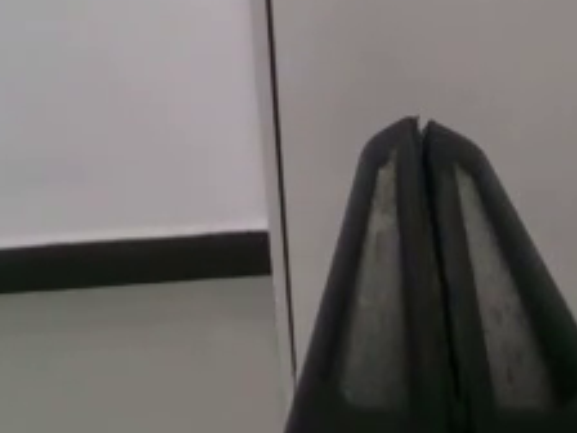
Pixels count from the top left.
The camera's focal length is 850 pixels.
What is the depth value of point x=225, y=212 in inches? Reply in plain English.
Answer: About 34.0 in from the camera.
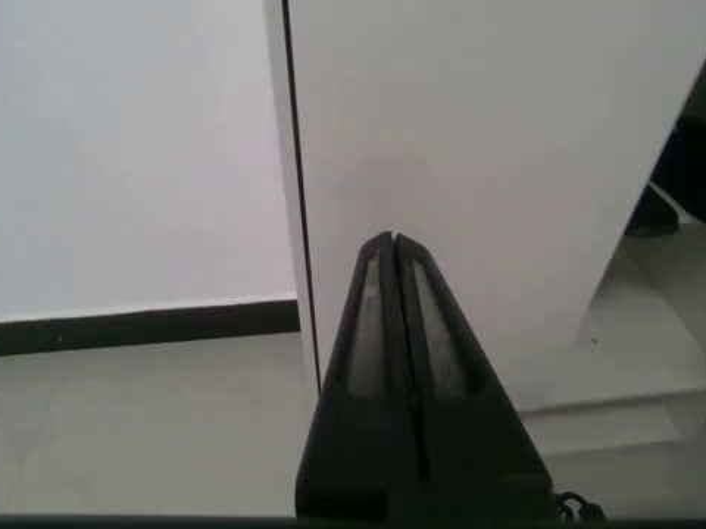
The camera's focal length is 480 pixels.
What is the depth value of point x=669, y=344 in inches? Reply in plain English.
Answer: About 21.5 in from the camera.
